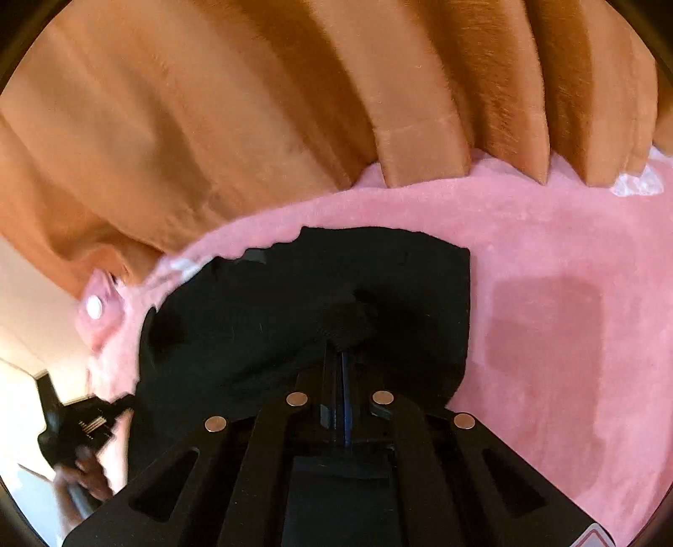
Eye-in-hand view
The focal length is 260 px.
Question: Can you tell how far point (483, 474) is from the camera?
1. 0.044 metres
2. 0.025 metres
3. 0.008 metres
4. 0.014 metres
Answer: 1

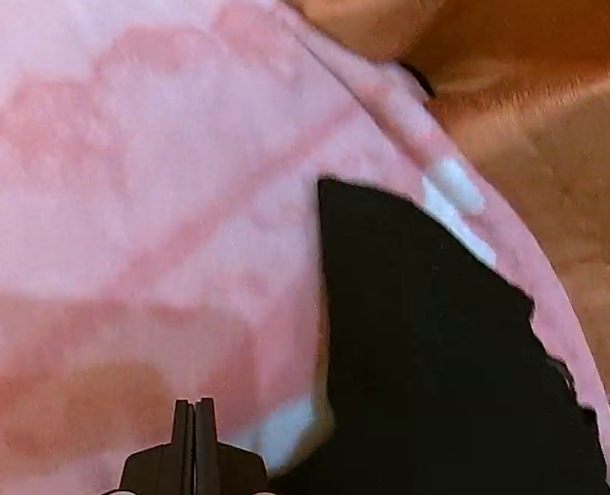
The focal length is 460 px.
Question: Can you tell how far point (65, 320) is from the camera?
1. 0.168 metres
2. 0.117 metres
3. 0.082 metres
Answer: 2

